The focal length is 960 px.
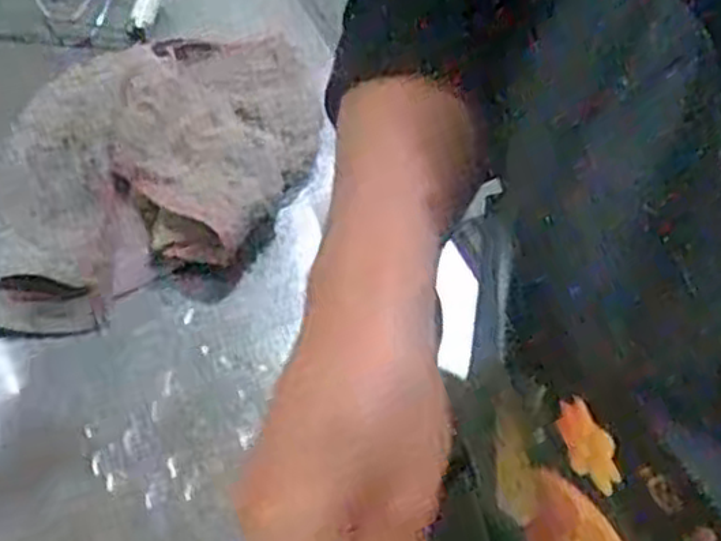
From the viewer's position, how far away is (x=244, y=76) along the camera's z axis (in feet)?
2.076

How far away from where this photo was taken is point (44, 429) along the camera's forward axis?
0.506 meters

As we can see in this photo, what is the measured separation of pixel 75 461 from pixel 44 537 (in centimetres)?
4.1

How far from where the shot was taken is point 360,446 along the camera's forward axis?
0.279m

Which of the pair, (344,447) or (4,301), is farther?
(4,301)

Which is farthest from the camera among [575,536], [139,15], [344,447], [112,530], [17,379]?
[139,15]

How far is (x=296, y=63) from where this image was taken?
654mm

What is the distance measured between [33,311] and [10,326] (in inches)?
0.58

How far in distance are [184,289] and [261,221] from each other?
6.0 cm

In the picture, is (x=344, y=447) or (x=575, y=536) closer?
(x=344, y=447)

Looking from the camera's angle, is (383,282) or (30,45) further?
(30,45)

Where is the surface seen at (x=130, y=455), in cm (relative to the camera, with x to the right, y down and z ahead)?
(-11.7, 9.4, 49.0)

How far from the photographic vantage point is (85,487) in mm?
484

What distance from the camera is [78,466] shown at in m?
0.491

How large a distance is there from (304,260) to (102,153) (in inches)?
5.30

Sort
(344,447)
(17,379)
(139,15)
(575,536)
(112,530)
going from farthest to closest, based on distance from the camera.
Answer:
(139,15) → (17,379) → (112,530) → (575,536) → (344,447)

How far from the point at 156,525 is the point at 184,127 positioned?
237 mm

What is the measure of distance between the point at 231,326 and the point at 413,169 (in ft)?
0.768

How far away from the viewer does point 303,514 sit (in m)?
0.269

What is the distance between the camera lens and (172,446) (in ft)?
1.615

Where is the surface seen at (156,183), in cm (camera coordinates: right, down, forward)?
(-11.9, -5.1, 56.1)

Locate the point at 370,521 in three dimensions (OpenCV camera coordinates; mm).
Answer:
(3, 72, 275)

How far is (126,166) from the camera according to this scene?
22.09 inches
